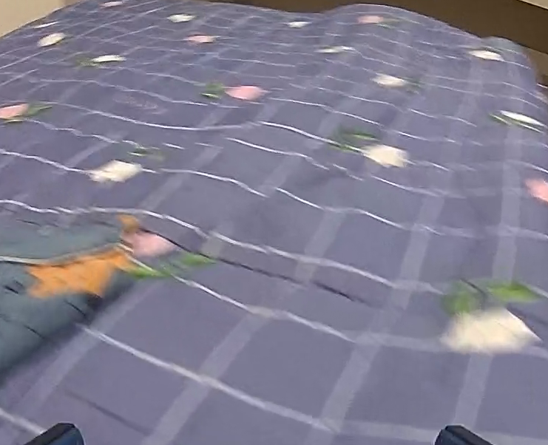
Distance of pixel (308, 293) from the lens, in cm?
35.0 cm.
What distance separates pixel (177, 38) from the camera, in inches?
36.3 in.
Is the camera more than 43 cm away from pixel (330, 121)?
Yes.
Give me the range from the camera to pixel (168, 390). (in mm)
269 mm.
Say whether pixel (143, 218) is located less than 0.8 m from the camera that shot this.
Yes.
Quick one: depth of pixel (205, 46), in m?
0.883 m.
